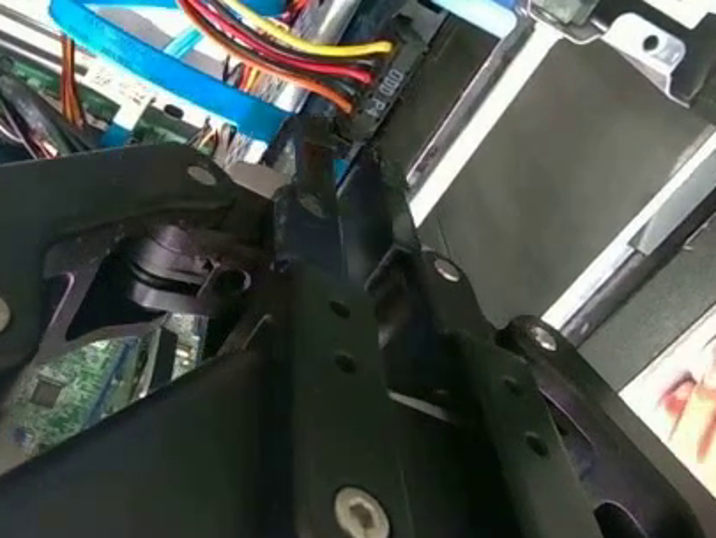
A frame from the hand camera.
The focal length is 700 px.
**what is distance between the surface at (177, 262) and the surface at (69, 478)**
The estimated distance from the surface at (69, 478) to the surface at (177, 262) is 47 mm.

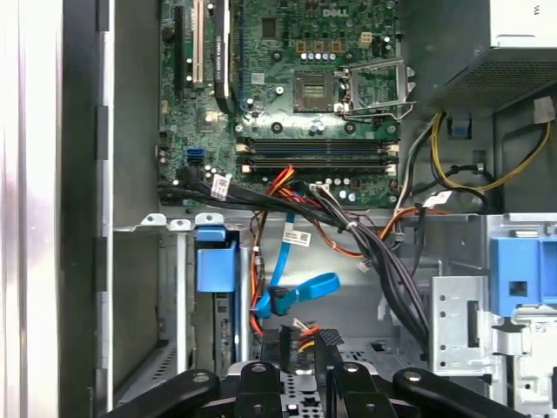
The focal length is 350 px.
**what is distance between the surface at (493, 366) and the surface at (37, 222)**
The estimated distance from the surface at (37, 222) to the surface at (493, 366) is 280 mm.

